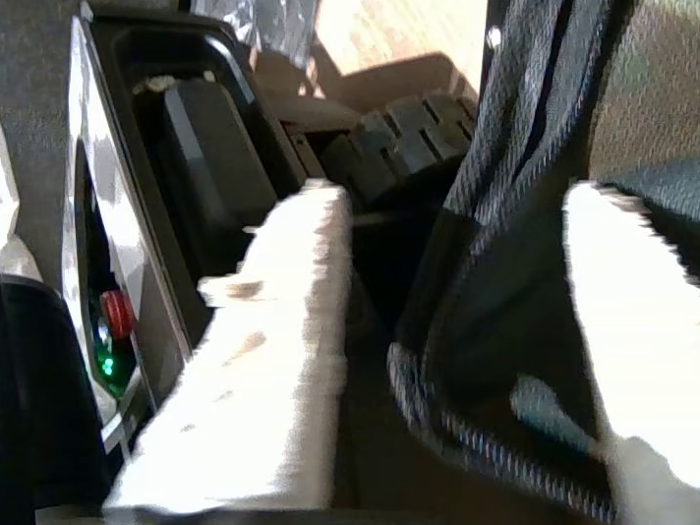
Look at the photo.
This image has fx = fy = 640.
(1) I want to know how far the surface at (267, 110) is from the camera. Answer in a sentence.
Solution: The camera is separated from the surface at (267, 110) by 32.9 cm.
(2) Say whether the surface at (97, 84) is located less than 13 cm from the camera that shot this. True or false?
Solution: false
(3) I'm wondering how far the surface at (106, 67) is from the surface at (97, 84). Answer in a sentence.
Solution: The vector from the surface at (97, 84) to the surface at (106, 67) has a length of 0.9 cm.
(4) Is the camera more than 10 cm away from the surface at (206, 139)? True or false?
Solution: true
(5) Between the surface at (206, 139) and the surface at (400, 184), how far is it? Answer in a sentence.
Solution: The surface at (400, 184) and the surface at (206, 139) sit about 10.1 cm from each other.
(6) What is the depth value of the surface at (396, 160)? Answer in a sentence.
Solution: The surface at (396, 160) sits 33.5 cm from the camera.
